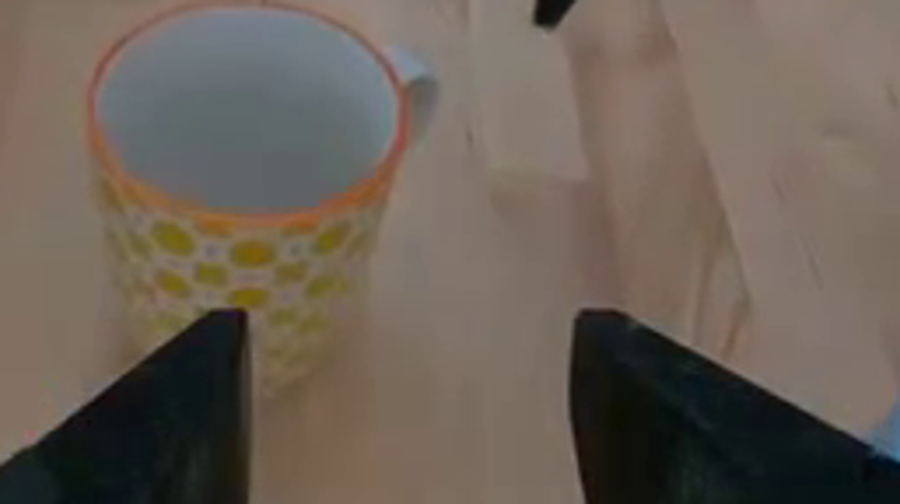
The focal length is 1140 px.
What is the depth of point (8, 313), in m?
0.37
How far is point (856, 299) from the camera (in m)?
0.42
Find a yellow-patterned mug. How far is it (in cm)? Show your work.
Pixel: (260, 113)
Opposite edges: (89, 125), (374, 234)
Size in pixels = √((374 − 89)² + (234 − 125)²) = 305 px
Actual size ≈ 8.3 cm
Distance from the camera = focal length × actual size ÷ size in pixels = 1140 × 8.3 ÷ 305 = 31.0 cm
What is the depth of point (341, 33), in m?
0.32
